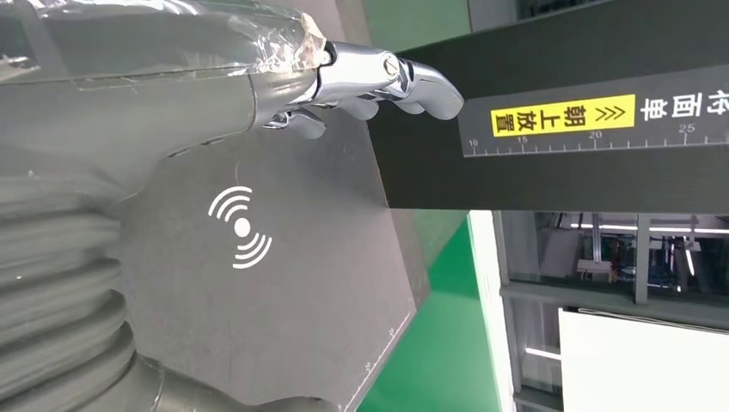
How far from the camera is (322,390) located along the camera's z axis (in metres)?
0.301
